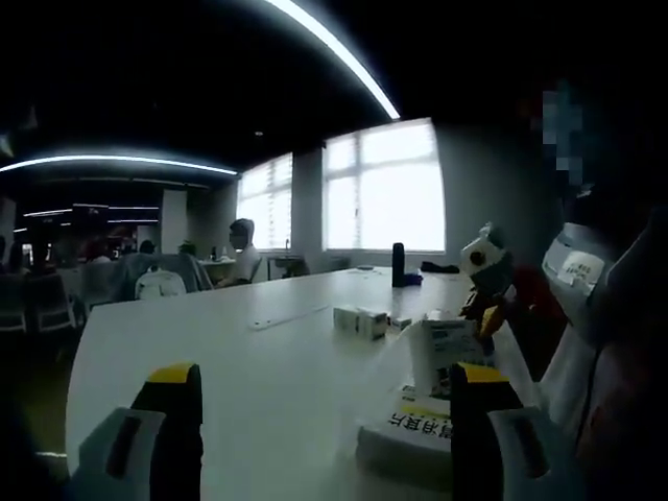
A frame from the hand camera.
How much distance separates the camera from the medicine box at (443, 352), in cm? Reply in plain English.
It's about 19.8cm away.
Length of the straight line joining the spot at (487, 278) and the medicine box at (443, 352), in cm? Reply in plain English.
approx 17.6cm
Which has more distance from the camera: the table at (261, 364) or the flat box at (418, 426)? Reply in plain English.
That's the table.
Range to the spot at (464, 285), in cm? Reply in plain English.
I'd estimate 105.2cm.
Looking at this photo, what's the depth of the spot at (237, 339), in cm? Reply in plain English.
The spot at (237, 339) sits about 43.9cm away.
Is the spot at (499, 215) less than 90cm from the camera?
no
